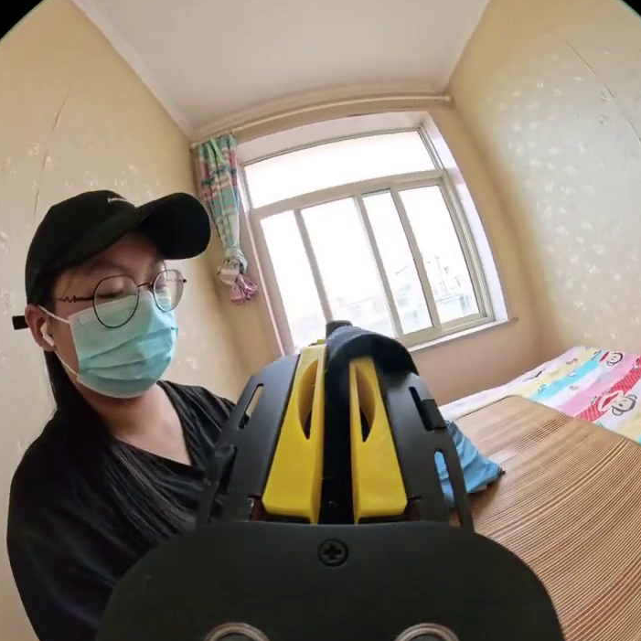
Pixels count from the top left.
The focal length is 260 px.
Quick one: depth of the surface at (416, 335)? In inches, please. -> 73.2 in.
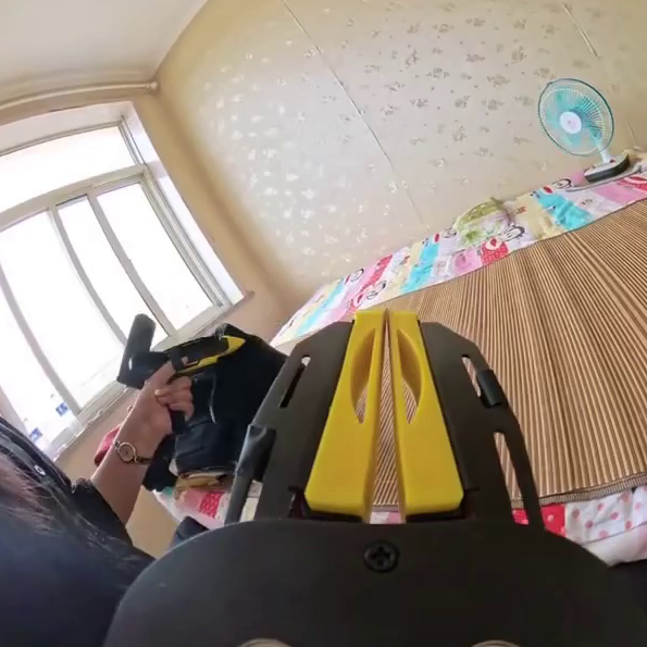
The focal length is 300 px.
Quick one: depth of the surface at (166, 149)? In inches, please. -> 79.7 in.
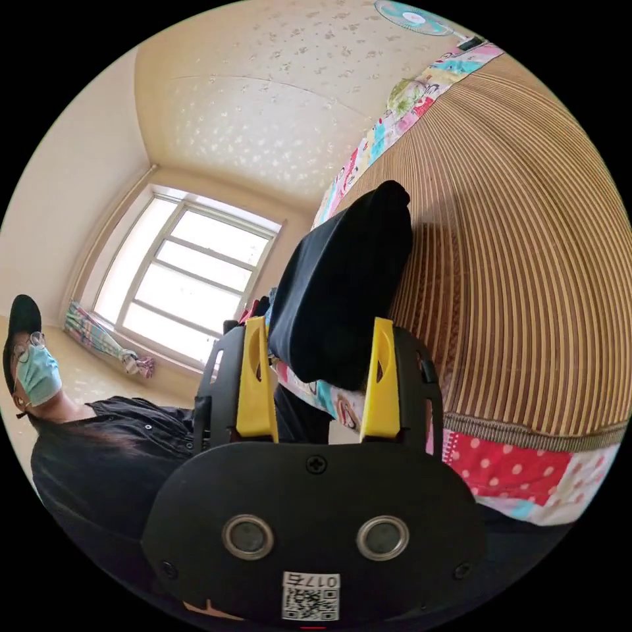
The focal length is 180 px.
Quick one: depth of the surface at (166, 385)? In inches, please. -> 54.5 in.
